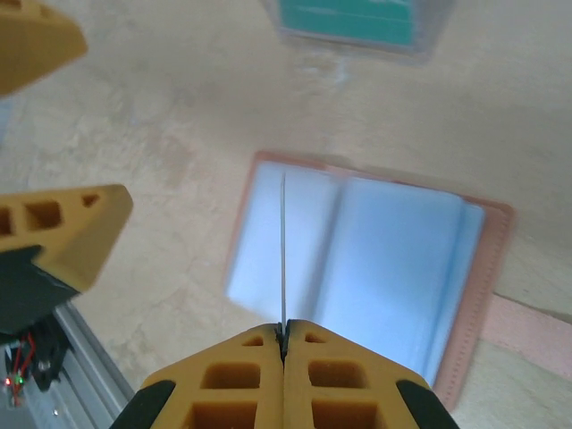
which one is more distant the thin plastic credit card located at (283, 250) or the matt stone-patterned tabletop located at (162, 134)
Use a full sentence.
Of the thin plastic credit card located at (283, 250) and the matt stone-patterned tabletop located at (162, 134), the one farther from the camera is the matt stone-patterned tabletop.
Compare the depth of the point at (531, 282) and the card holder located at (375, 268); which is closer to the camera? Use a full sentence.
Looking at the point at (531, 282) and the card holder located at (375, 268), what sits nearer the lens is the point at (531, 282).
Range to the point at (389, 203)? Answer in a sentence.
The camera's distance to the point at (389, 203) comes out to 18.3 cm.
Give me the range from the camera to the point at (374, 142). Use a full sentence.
The point at (374, 142) lies at roughly 20.2 cm from the camera.
